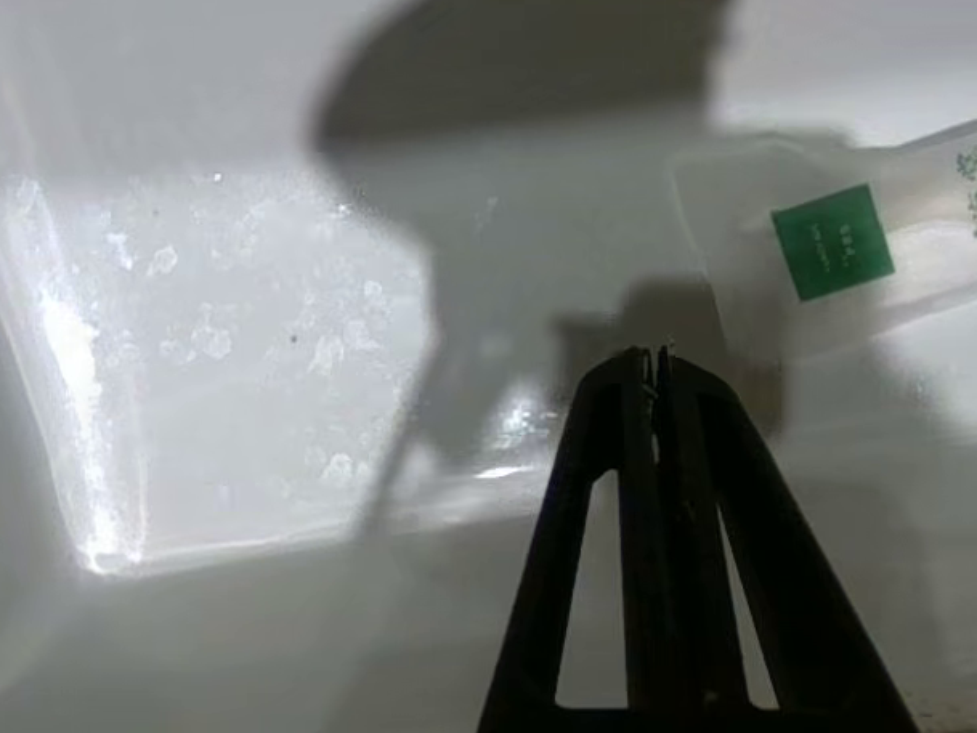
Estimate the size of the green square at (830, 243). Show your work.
Physical size ≈ 2.8 cm
Edges: (785, 258), (882, 227)
Size in the image = √((882 - 785)² + (258 - 227)²) = 102 px
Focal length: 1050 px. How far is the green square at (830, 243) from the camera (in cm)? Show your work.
Distance from the camera = focal length × physical size / size in the image = 1050 × 2.8 / 102 = 28.8 cm
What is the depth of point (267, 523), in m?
0.328
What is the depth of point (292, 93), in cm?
29.9
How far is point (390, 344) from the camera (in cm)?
31.9
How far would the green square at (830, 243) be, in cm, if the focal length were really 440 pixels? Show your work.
Distance from the camera = focal length × physical size / size in the image = 440 × 2.8 / 102 = 12.1 cm
